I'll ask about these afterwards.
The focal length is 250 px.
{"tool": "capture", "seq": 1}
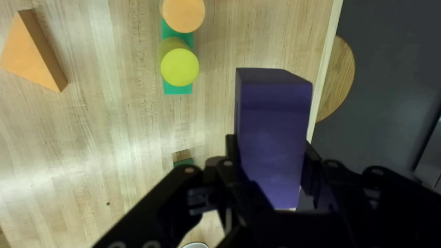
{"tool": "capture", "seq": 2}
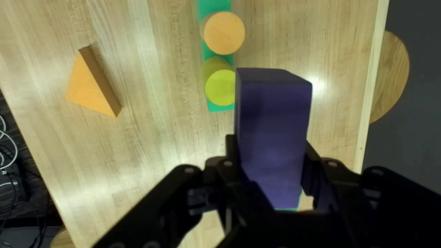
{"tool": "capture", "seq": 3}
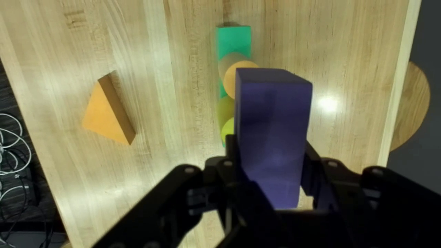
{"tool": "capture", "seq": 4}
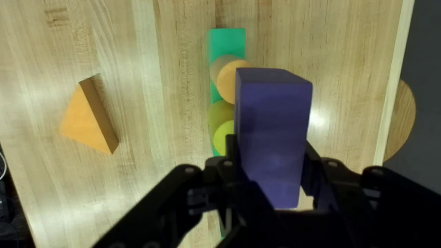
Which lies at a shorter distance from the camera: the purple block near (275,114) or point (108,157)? The purple block near (275,114) is in front.
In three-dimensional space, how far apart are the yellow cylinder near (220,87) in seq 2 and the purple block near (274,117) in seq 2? Around 12.1 cm, point to point.
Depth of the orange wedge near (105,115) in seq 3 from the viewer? The camera is 35.5 cm from the orange wedge near (105,115) in seq 3.
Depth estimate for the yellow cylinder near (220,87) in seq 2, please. That's 25.2 cm.
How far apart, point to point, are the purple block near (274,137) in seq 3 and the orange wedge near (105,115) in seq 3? 28.7 cm
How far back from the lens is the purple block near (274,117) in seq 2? Close to 13.9 cm.
